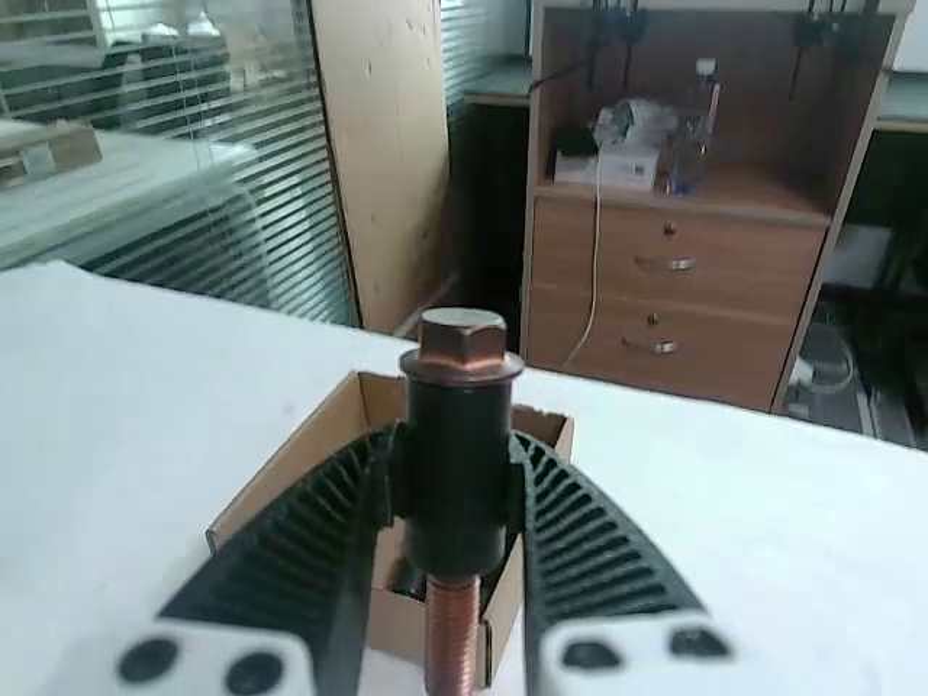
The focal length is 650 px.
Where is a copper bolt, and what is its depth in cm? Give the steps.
Location: (453, 601)
Endpoints: (427, 635), (476, 636)
Size in pixels = √((476 − 427)² + (636 − 635)²) = 49 px
Physical size ≈ 1.1 cm
Distance from the camera = focal length × physical size / size in pixels = 650 × 1.1 / 49 = 14.6 cm
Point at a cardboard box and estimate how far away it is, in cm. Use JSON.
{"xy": [366, 402], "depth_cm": 44.4}
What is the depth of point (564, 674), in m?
0.072
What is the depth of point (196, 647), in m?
0.074
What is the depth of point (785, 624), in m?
0.339
